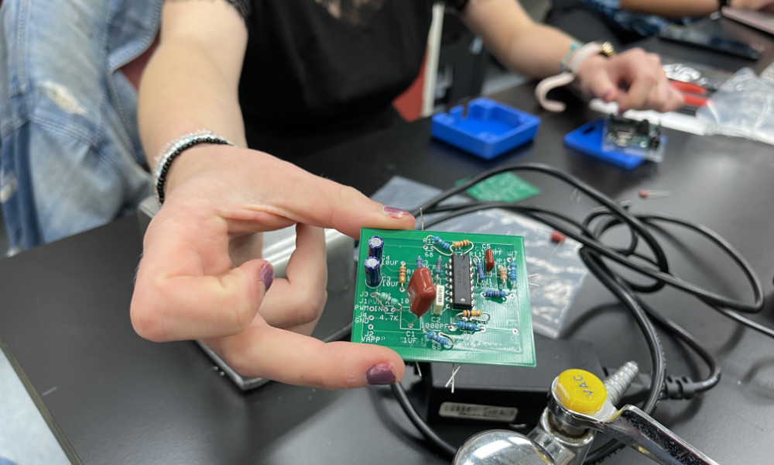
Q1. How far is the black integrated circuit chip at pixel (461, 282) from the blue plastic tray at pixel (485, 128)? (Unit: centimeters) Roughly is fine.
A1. 27 centimeters

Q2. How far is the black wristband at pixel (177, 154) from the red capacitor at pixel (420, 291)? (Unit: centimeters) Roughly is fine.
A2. 15 centimeters

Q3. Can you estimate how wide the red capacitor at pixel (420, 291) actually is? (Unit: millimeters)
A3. 11 millimeters

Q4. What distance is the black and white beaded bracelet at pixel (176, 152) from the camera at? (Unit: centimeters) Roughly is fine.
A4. 29 centimeters

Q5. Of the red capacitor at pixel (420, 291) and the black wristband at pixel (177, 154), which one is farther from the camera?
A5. the black wristband

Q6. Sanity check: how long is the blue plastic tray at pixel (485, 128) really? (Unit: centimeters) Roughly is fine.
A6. 8 centimeters

